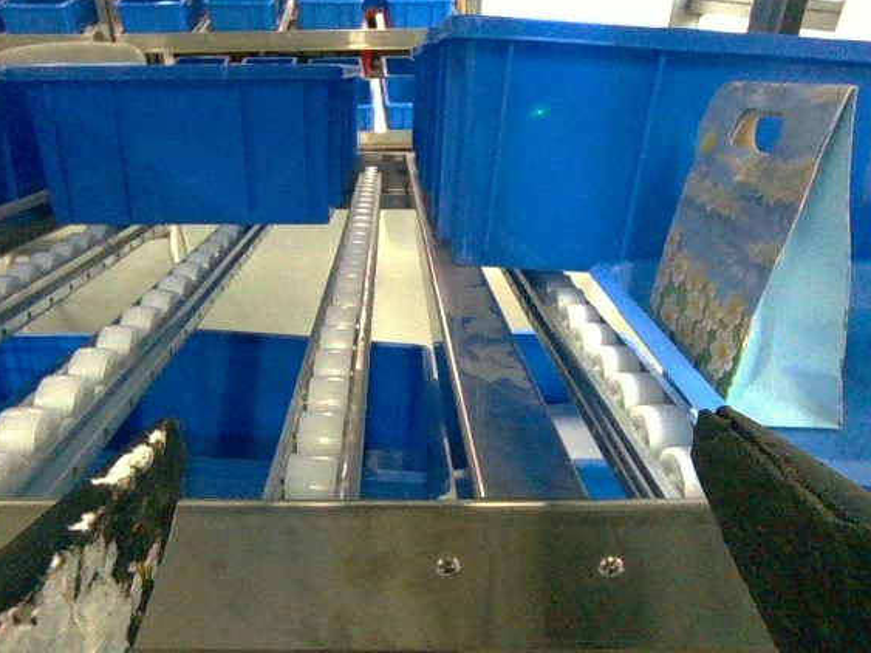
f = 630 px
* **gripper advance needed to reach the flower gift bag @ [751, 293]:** 16.1 cm
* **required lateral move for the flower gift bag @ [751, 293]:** right
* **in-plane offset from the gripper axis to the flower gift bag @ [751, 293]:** right 14.9 cm, then down 7.0 cm
